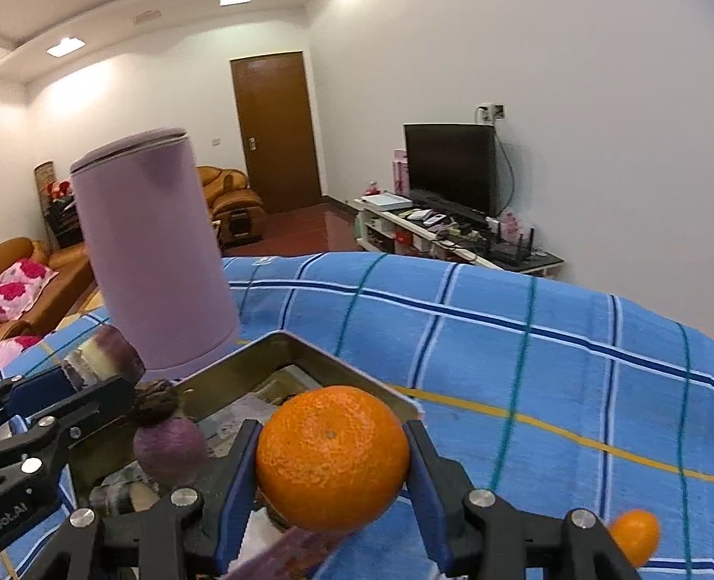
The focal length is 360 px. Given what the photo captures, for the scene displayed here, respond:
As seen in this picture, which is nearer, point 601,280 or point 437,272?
point 437,272

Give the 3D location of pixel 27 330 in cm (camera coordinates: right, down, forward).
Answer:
(-194.4, 15.9, 142.5)

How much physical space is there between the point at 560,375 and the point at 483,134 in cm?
151.4

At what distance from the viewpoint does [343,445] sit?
0.287 ft

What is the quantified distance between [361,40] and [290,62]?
1617 millimetres

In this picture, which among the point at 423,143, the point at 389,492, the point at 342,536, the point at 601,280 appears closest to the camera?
the point at 389,492

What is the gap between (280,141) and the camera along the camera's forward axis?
3976 mm

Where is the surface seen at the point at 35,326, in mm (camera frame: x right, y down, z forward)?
(-1891, 139, 1459)

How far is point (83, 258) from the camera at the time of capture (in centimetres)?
242.5

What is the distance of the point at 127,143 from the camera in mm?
226

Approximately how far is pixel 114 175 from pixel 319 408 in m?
0.258

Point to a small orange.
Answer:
(633, 535)

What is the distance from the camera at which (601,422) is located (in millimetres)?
199

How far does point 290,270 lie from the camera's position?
1.269ft

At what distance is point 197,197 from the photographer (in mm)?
297

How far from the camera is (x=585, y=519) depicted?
57mm

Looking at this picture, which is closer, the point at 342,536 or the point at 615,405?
the point at 342,536

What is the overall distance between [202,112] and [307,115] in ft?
4.118
